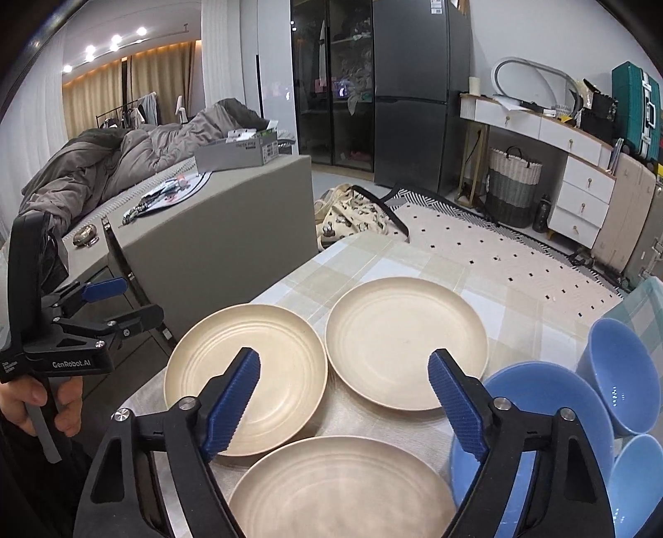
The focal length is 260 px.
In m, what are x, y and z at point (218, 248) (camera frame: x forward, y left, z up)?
(0.417, 0.225, 0.067)

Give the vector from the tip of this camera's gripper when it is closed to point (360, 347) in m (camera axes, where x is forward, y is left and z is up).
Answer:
(0.164, -0.019, -0.035)

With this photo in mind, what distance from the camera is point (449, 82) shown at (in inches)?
38.79

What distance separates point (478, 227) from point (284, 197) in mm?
1170

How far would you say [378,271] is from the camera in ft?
1.307

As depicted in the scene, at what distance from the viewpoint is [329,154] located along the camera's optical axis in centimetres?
190.4

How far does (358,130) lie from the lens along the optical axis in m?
1.628

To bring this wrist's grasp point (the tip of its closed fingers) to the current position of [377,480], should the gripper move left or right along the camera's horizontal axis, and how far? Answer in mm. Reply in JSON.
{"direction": "right", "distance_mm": 28}

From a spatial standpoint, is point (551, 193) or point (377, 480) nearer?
point (377, 480)

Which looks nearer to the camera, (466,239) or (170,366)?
(170,366)

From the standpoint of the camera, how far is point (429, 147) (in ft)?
4.322

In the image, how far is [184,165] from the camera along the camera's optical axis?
655 mm

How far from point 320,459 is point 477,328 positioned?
0.229m

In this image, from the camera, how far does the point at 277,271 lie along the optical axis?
0.578 m

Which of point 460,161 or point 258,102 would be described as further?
point 258,102

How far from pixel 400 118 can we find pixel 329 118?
2.167 feet

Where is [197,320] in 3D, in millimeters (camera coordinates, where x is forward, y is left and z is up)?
(426, 280, -65)

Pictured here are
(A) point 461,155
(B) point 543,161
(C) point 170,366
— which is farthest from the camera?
(A) point 461,155

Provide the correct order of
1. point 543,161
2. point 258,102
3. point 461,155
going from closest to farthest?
point 543,161, point 461,155, point 258,102

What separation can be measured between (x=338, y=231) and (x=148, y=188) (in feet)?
2.483

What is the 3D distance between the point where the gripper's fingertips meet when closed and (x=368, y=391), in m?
0.143

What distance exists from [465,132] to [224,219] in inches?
67.53

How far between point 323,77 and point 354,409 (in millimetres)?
2128

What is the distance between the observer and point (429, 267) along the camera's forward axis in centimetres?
40.5

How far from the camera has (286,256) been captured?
1.924ft

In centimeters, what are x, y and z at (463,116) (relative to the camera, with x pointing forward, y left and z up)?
(112.9, -70.8, 100.5)

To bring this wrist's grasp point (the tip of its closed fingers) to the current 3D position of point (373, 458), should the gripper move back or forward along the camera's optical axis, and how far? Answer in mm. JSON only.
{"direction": "forward", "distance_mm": 43}
